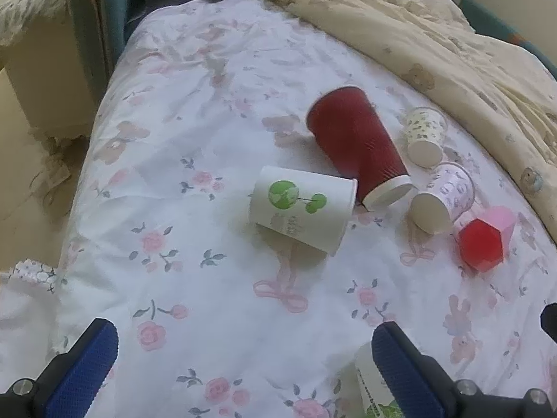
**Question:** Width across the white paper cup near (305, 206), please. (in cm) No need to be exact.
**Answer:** Just about 6 centimeters.

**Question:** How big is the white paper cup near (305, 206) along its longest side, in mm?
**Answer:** 81 millimeters end to end.

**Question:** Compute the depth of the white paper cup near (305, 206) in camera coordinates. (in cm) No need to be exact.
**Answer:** That's 23 centimeters.

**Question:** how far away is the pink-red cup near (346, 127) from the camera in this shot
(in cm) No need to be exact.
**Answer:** Somewhere near 29 centimeters.

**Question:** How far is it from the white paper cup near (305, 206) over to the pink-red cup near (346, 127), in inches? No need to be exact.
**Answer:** About 5 inches apart.

